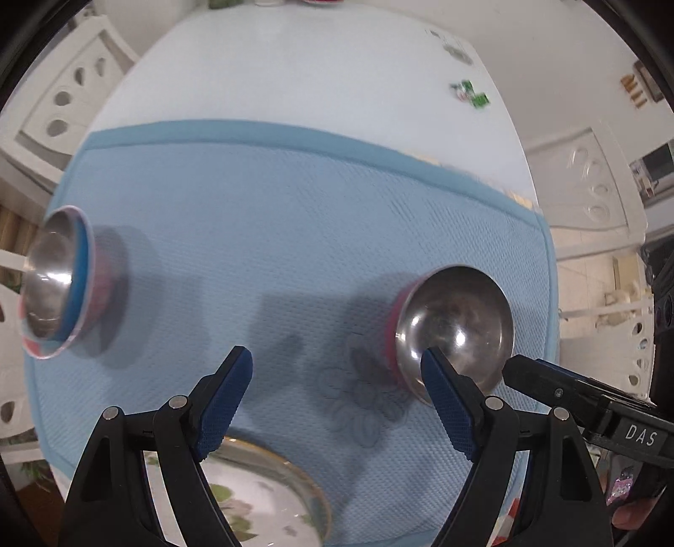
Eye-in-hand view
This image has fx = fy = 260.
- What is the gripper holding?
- It isn't holding anything; its fingers are open.
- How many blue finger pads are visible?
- There are two blue finger pads.
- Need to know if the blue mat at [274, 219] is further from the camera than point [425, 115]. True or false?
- False
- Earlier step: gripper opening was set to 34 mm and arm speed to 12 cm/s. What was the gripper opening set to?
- The gripper opening was set to 34 mm.
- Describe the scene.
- A black gripper with blue pads is over a white table covered partly by a light blue mat. On the mat are a pink bowl with a shiny steel inside, a blue steel-lined bowl nested in a pink one, and a plate with a floral design. White chairs stand around the table.
